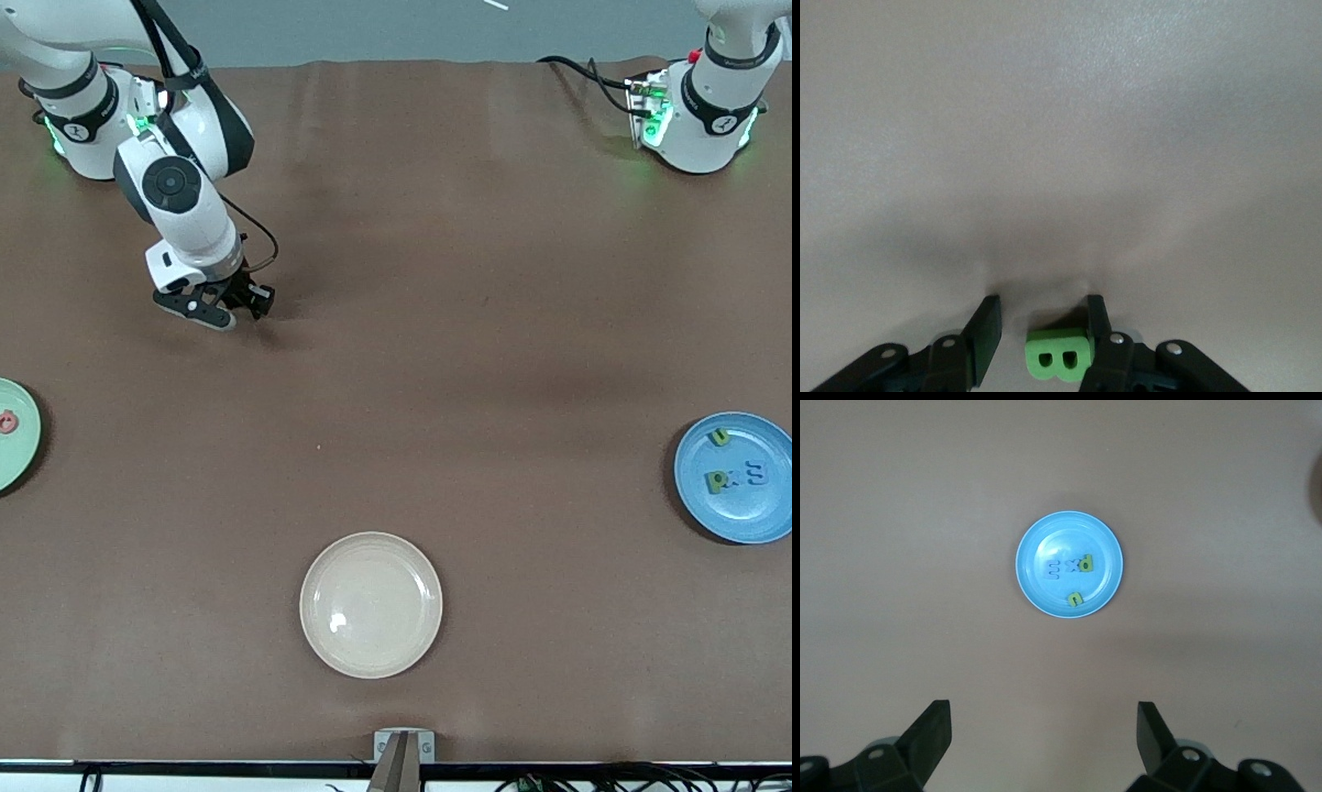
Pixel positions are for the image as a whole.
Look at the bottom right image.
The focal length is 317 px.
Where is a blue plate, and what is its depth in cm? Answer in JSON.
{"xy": [1037, 547], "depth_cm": 60.1}
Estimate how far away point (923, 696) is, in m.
0.662
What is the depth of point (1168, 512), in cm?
59.4
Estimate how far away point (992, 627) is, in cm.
63.6
